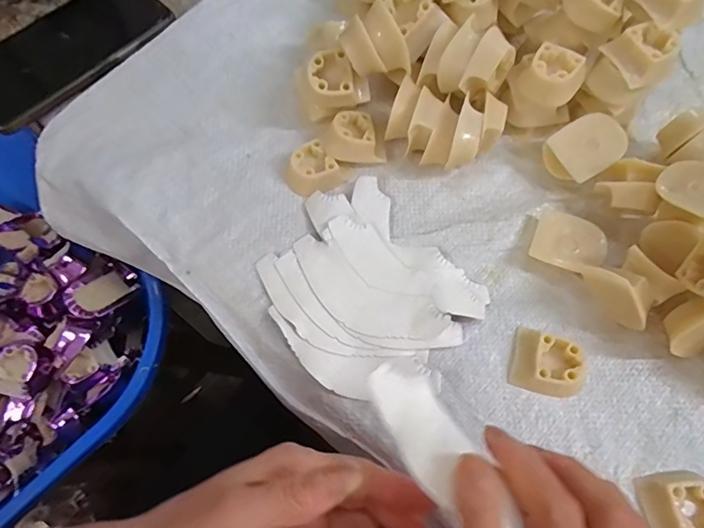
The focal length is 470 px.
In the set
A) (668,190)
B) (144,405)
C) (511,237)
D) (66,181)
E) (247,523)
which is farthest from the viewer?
(144,405)

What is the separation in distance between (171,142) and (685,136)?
0.36 metres

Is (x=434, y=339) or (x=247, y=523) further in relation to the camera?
(x=434, y=339)

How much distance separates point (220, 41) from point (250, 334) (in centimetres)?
23.8

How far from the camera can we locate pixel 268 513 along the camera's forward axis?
0.626ft

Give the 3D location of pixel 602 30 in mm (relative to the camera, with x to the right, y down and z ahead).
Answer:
(174, -163, 316)

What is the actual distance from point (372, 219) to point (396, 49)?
114mm

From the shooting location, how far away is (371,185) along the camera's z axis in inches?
13.18

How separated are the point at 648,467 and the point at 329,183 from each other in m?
0.27

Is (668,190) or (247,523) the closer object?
(247,523)

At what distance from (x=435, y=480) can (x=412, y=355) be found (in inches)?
4.20

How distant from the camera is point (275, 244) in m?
0.33

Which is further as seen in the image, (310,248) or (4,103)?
(4,103)

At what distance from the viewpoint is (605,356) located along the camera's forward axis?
0.962ft

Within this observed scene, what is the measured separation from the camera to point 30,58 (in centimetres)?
41.8

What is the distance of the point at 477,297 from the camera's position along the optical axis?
12.07 inches

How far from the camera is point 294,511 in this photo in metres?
0.19

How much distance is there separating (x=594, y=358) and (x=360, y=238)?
17.2 centimetres

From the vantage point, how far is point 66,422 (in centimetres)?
44.7

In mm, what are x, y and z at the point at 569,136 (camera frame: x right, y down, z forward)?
(152, -89, 318)

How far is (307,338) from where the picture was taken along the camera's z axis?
300 mm

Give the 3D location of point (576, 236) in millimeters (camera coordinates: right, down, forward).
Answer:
(152, -19, 307)

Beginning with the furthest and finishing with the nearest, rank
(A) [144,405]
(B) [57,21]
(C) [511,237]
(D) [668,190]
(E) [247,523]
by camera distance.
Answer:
(A) [144,405] > (B) [57,21] > (C) [511,237] > (D) [668,190] > (E) [247,523]
